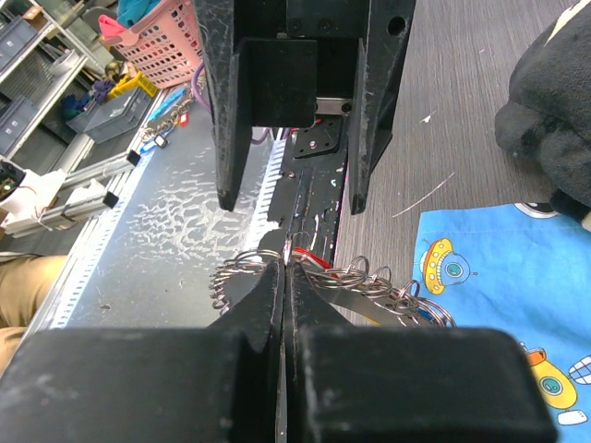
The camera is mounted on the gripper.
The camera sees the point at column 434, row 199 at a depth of 376 millimeters.
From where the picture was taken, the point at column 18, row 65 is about 3337 millimeters away.
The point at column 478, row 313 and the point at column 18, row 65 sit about 4351 millimeters from each other.
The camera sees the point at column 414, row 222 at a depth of 374 millimeters.
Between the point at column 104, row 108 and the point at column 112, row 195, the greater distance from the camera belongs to the point at column 104, row 108.
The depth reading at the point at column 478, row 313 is 283 millimeters.
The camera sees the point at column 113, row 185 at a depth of 797 millimeters.
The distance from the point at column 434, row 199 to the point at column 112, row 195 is 625 millimeters.
